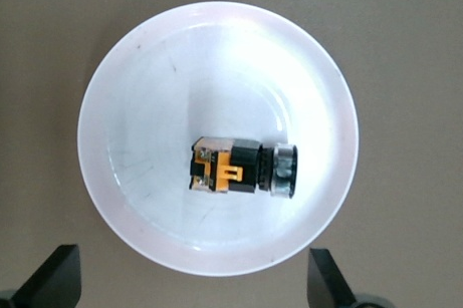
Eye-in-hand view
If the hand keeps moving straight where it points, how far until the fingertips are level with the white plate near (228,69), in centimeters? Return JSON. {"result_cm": 10.8}
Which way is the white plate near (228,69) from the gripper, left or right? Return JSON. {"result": "right"}
